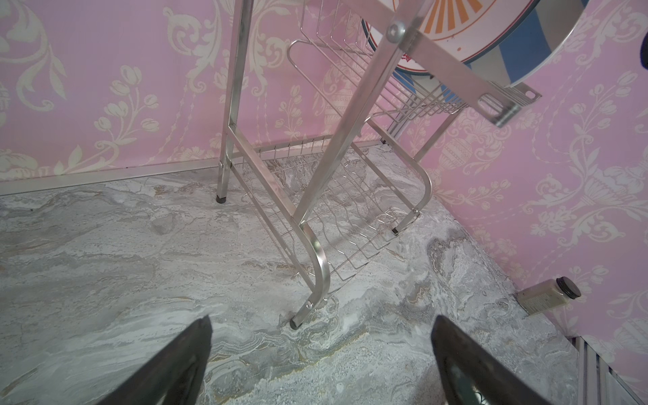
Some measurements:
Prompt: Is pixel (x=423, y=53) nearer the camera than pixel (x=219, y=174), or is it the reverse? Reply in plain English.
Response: Pixel (x=423, y=53) is nearer the lens.

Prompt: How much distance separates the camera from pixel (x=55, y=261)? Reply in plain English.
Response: That's 26.2 centimetres.

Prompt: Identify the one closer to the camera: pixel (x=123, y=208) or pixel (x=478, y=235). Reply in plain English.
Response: Should be pixel (x=123, y=208).

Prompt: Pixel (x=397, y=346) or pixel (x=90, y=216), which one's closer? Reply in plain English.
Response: Pixel (x=90, y=216) is the nearer one.

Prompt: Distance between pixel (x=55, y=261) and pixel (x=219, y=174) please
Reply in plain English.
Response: Approximately 20.4 centimetres.

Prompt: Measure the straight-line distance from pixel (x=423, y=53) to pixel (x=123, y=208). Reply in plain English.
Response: That's roughly 40.5 centimetres.

